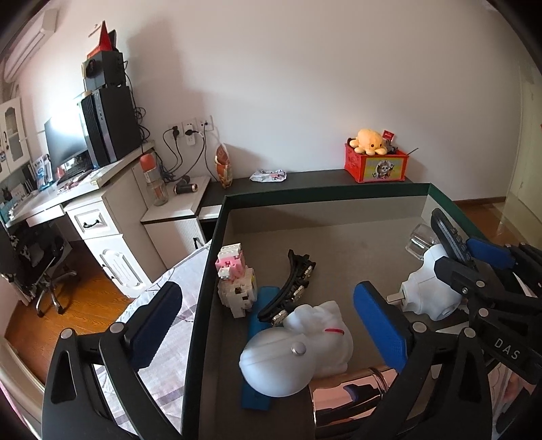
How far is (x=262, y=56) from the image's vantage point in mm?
800

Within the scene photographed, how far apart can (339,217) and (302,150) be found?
0.956 m

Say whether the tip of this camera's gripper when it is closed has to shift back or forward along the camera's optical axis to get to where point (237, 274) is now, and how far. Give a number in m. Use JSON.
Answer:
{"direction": "forward", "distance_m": 0.021}

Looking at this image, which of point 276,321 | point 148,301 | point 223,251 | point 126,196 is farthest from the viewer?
point 126,196

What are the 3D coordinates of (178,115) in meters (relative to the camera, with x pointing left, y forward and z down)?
(0.473, 0.949, -0.581)

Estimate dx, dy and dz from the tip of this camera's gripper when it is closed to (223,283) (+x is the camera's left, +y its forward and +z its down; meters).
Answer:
(0.031, 0.018, 0.010)

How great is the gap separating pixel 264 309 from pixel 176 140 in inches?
44.61

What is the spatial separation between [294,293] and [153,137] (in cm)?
120.6

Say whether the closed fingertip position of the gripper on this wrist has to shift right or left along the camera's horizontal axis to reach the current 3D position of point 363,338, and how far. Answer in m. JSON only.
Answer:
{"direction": "right", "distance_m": 0.077}

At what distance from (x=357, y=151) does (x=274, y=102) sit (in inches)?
19.35

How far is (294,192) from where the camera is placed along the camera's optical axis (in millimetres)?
228

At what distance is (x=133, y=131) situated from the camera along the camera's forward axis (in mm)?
849

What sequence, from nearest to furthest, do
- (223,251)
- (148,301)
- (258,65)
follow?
(223,251) → (148,301) → (258,65)

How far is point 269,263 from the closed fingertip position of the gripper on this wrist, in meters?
0.084

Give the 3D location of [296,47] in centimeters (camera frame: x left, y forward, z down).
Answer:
(-15.3, 77.1, -89.1)

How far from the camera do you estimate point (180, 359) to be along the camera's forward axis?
0.443ft

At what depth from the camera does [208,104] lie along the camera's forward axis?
3.059 feet

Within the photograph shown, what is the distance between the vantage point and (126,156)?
0.786 meters

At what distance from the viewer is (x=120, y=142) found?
0.750 meters

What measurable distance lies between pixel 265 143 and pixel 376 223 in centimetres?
94.7

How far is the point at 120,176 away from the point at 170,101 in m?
0.494

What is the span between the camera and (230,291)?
0.144 meters

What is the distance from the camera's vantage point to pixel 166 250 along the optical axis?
0.990m

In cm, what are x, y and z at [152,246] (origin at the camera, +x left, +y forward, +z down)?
(58.5, 95.8, 12.0)

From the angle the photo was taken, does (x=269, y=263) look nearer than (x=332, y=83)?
Yes

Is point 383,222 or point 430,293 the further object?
point 383,222
